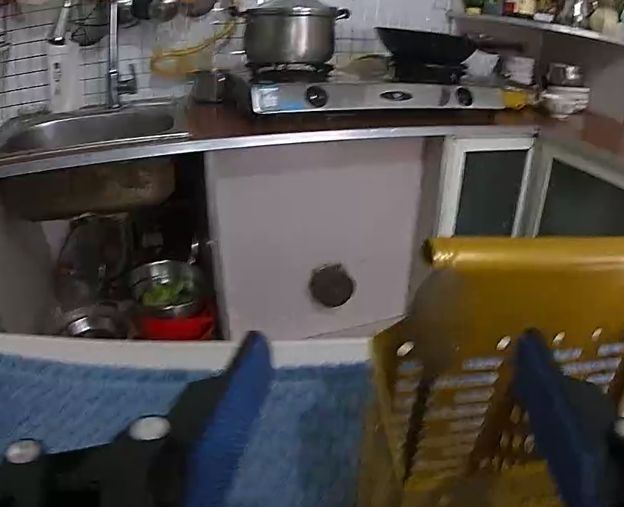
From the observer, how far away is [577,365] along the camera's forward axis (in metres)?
0.20

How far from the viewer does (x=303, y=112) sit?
100.2 centimetres

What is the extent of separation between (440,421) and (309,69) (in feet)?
3.39

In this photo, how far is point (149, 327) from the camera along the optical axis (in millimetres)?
1107

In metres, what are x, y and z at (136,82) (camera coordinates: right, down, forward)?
(-0.514, -0.468, 1.188)

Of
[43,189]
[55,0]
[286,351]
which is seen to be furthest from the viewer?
[55,0]

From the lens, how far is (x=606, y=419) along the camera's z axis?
74mm

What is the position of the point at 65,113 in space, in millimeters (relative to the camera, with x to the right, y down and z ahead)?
(-711, -372, 1133)

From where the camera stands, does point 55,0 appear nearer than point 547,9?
Yes

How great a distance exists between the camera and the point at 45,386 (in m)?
0.30

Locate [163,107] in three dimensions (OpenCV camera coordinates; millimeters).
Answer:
(-426, -396, 1206)

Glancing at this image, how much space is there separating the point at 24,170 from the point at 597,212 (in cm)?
134.1

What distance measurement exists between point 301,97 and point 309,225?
1.012 ft

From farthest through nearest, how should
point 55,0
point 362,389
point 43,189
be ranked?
point 55,0
point 43,189
point 362,389

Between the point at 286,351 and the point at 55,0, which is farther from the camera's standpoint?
the point at 55,0

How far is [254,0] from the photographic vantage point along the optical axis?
1292 millimetres

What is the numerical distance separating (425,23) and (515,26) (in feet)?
1.40

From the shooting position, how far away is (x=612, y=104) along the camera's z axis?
1412 millimetres

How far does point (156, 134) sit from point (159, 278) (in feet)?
1.47

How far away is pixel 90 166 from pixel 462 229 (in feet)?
3.19

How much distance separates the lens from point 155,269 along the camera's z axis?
3.965ft

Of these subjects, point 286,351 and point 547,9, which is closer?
point 286,351

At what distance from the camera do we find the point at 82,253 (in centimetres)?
136.5
